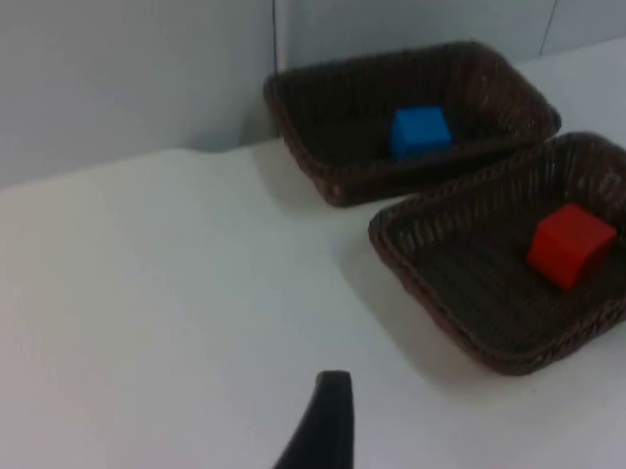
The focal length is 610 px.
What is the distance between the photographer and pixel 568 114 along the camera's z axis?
0.785 m

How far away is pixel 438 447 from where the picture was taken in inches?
18.46

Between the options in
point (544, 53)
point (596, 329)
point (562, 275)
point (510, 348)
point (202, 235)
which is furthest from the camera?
point (544, 53)

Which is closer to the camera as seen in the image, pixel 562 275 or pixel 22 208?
pixel 562 275

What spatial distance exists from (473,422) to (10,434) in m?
0.358

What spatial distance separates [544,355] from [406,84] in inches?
15.63

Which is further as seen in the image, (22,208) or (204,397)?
(22,208)

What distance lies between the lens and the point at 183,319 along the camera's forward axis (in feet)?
1.800

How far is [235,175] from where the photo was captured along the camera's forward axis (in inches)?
27.09

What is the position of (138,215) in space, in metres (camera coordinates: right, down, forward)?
(-0.182, -0.020, 0.641)

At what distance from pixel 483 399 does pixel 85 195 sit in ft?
1.478

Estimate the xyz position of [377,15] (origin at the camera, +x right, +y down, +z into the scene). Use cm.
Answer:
(7.5, -25.2, 71.2)

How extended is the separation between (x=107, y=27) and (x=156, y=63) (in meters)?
0.061

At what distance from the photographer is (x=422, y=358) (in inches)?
20.65

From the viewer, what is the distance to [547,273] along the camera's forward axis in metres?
0.565

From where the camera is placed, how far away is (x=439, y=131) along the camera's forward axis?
638 millimetres

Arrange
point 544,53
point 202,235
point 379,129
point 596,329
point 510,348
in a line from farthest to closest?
point 544,53 > point 379,129 > point 202,235 > point 510,348 > point 596,329

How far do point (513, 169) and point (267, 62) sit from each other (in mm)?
293

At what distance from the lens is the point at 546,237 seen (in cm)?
55.0

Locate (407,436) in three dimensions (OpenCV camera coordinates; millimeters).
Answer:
(74, 157, 474)

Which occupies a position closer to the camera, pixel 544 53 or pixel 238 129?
pixel 238 129

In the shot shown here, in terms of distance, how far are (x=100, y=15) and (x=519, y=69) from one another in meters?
0.560

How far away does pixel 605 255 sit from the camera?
1.883 ft
